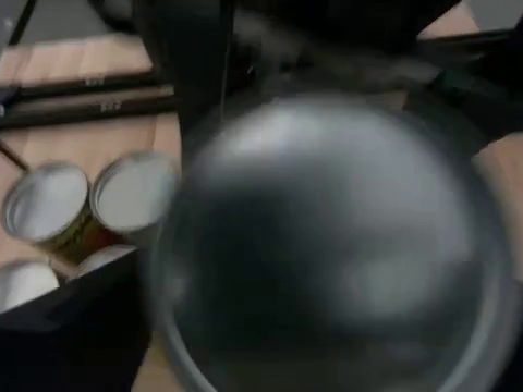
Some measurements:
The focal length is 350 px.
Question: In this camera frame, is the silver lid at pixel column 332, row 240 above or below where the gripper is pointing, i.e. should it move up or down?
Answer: up

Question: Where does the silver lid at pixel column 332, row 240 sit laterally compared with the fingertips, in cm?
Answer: 0.4 cm to the right

